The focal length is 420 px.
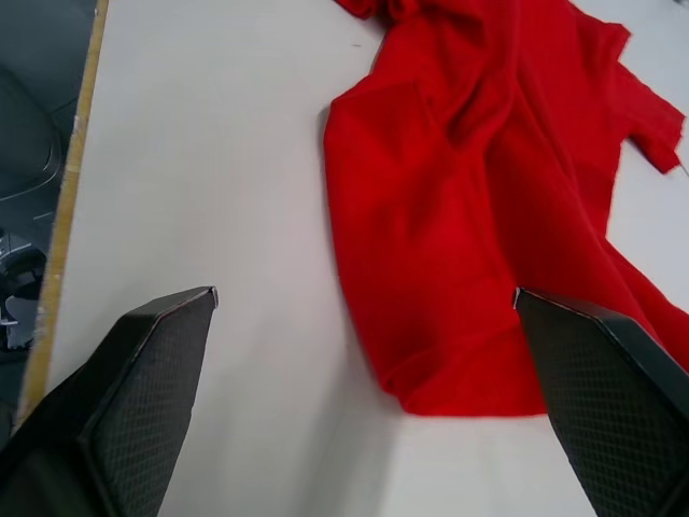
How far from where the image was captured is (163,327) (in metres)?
0.072

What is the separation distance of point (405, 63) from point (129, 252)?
16.7 centimetres

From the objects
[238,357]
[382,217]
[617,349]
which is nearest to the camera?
[617,349]

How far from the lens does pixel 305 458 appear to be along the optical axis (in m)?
0.111

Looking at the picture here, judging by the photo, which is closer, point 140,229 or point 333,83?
point 140,229

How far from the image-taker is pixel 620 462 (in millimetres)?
65

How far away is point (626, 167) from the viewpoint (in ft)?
0.918

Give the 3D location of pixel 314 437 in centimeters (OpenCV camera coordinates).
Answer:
(-0.8, 5.0, 11.5)

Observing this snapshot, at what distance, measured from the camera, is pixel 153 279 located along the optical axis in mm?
120

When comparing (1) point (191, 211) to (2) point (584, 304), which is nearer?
(2) point (584, 304)

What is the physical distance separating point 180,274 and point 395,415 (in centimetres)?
7.6

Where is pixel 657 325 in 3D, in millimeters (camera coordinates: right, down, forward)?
(123, 27, 164)

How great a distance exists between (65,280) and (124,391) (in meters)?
0.067

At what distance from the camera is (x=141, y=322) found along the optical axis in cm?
7.1

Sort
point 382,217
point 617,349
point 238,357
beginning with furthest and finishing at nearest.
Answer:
point 382,217
point 238,357
point 617,349

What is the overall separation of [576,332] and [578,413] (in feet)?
0.047

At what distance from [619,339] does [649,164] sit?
30.1 centimetres

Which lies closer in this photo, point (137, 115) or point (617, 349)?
point (617, 349)

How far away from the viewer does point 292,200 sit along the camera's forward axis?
154mm

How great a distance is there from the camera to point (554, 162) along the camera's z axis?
198 mm

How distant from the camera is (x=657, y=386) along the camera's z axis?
5.9cm

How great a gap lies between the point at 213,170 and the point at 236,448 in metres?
0.091

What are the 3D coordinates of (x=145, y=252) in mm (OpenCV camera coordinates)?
(-58, -1, 123)
